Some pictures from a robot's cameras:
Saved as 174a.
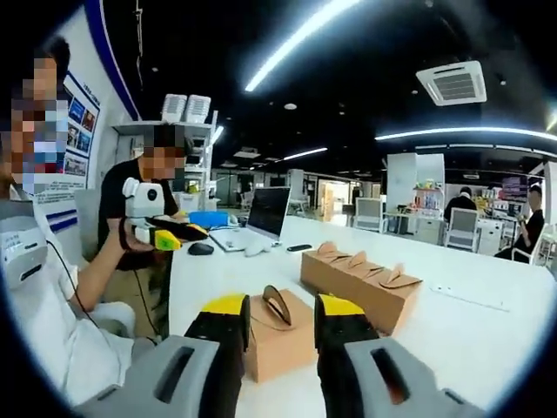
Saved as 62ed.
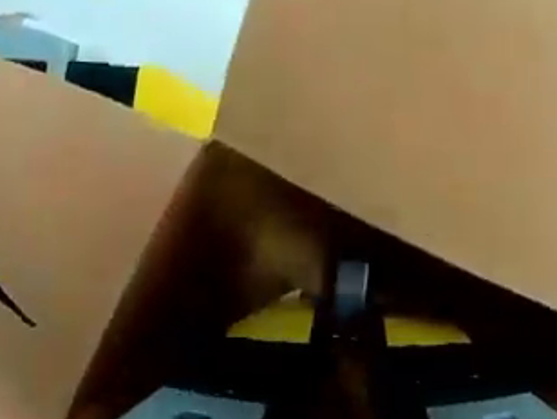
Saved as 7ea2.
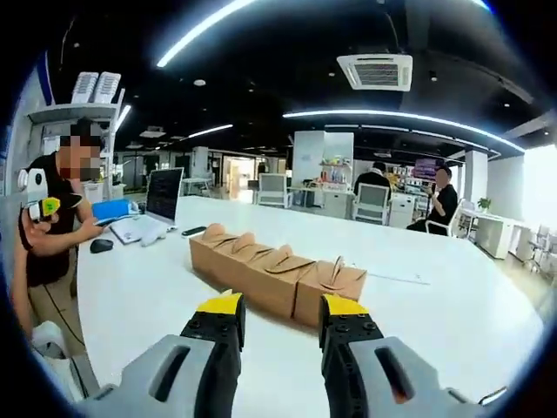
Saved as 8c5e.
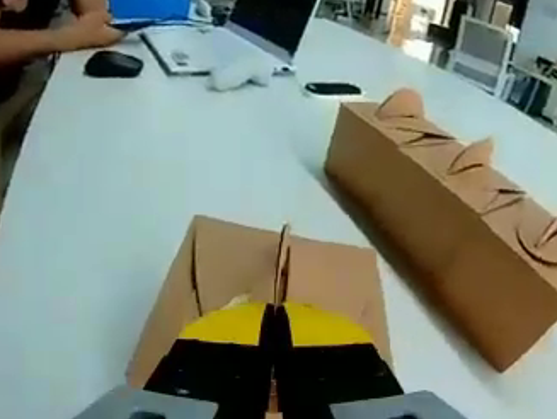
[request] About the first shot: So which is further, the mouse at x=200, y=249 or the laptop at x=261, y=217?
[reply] It would be the laptop.
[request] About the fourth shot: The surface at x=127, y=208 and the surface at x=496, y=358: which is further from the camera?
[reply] Probably the surface at x=127, y=208.
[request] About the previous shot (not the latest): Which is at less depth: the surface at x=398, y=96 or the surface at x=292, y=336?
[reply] I'd say the surface at x=292, y=336.
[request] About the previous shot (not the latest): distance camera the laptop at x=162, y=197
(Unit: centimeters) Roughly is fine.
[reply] Close to 72 cm.
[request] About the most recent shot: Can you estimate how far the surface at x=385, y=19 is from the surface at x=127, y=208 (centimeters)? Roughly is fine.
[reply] My estimate is 562 cm.
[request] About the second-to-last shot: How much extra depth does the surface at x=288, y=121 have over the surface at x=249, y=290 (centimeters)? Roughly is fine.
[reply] I'd say 430 cm.
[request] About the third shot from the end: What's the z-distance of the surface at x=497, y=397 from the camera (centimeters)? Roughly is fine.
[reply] Depth: 6 cm.
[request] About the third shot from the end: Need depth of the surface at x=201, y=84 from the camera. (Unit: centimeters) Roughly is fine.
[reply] The depth is 15 cm.
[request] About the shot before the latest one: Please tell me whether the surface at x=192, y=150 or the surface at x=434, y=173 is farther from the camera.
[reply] The surface at x=192, y=150, I'd say.
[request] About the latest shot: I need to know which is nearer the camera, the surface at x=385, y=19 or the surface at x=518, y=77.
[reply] The surface at x=518, y=77 is in front.
